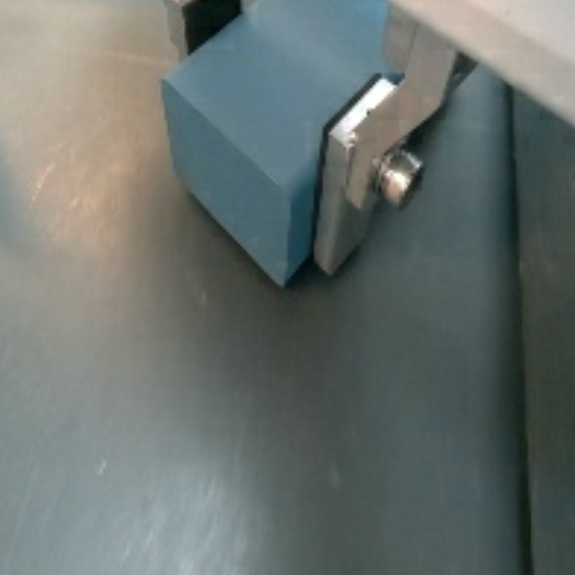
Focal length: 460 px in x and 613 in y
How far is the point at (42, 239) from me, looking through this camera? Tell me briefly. The point at (42, 239) sits 14.1 centimeters from the camera.
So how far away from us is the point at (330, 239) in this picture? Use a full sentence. Along the camera's viewing axis, the point at (330, 239) is 13.0 centimeters out.
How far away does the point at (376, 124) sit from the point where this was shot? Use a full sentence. From where the picture was taken, the point at (376, 124) is about 10.6 centimeters away.
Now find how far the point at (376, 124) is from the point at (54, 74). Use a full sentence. The point at (54, 74) and the point at (376, 124) are 13.7 centimeters apart.
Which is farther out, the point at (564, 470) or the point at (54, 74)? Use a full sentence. Of the point at (564, 470) and the point at (54, 74), the camera is farther from the point at (54, 74).
